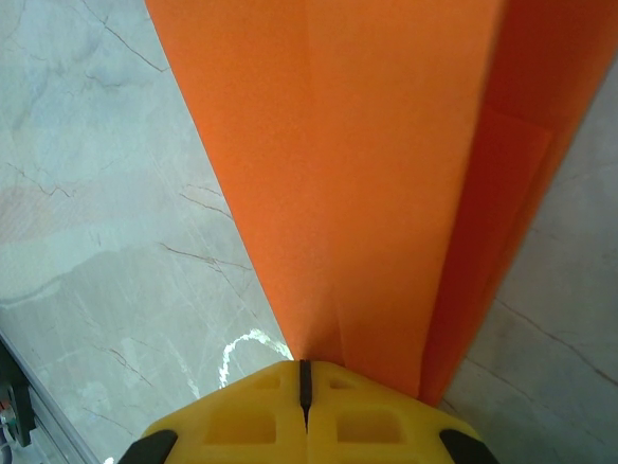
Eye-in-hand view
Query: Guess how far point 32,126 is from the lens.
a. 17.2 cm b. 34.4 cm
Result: a
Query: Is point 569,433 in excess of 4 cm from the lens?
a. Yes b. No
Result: a
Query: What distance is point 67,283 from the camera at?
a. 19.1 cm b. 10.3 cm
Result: a
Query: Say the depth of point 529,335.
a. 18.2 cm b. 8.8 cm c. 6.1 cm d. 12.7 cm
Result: c
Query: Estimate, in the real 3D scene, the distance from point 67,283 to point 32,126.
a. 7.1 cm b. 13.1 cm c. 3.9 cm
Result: a
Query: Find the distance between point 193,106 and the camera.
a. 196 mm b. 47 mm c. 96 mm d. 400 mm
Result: c
